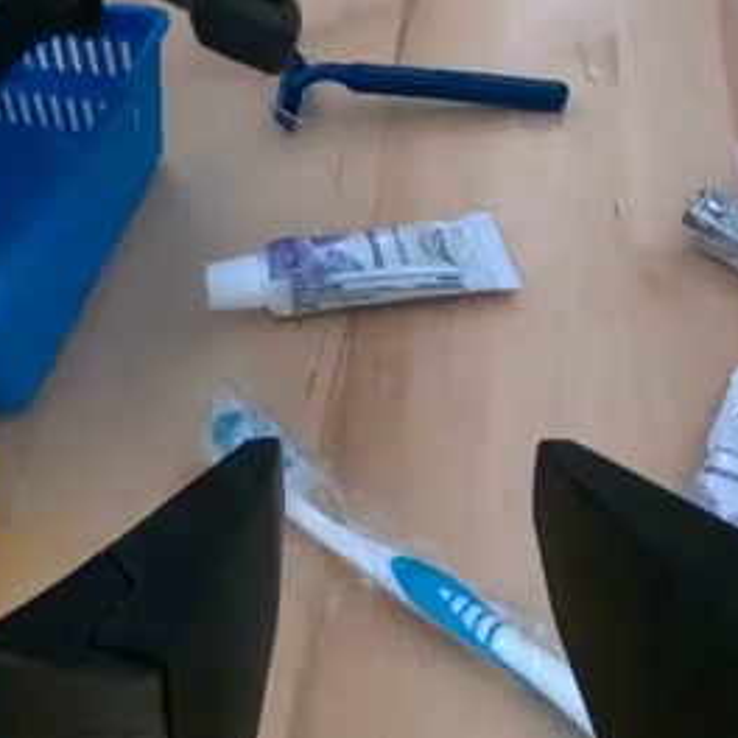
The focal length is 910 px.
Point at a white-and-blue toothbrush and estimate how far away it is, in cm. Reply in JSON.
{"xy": [395, 580], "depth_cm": 23.3}
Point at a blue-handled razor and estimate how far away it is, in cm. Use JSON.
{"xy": [423, 88], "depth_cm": 35.7}
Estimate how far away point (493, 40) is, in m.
0.389
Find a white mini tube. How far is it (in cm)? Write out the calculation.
Position in the image: (359, 269)
Opposite edges: (205, 286), (507, 251)
Size in the image = √((507 − 205)² + (286 − 251)²) = 304 px
True size ≈ 10.1 cm
Depth = focal length × true size / size in the image = 910 × 10.1 / 304 = 30.2 cm
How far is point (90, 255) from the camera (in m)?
0.301
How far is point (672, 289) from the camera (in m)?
0.298
